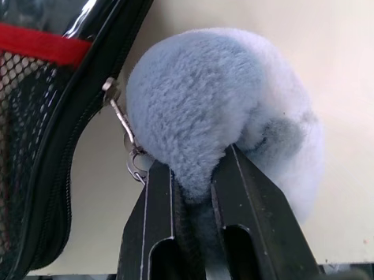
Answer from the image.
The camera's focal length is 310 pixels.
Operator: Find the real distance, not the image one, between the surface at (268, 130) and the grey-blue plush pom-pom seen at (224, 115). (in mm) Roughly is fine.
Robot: 16 mm
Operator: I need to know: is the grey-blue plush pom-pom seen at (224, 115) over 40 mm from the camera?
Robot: Yes
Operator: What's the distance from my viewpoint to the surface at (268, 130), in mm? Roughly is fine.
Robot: 86 mm
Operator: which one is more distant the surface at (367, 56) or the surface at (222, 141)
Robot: The surface at (367, 56)
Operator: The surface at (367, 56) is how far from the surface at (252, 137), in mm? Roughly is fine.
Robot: 89 mm
